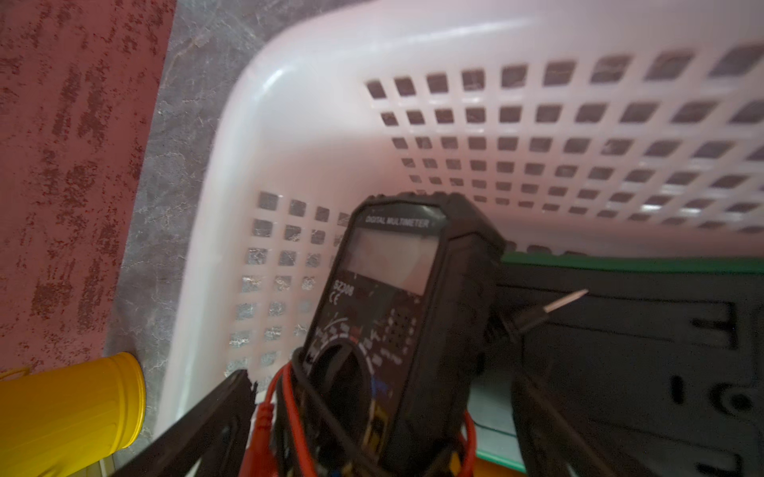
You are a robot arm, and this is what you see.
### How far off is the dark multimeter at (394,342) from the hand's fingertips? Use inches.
1.0 in.

